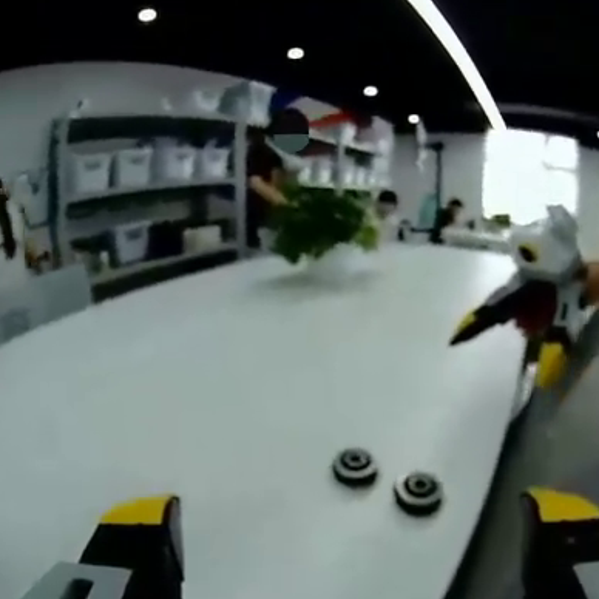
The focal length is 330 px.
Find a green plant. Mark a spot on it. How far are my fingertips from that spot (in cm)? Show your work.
Where the fingertips would meet: at (353, 500), depth ≈ 11.6 cm
Green plant: at (321, 219), depth ≈ 87.5 cm
Forward = object depth - fingertip depth = 87.5 - 11.6 = 75.9 cm
Right of the fingertips ≈ -6.5 cm
Down from the fingertips ≈ -41.3 cm
Straight-line distance = √(forward² + right² + down²) = √(75.9² + (-6.5)² + (-41.3)²) = 86.7 cm
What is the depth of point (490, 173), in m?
4.262
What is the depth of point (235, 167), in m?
2.305
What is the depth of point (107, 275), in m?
1.726
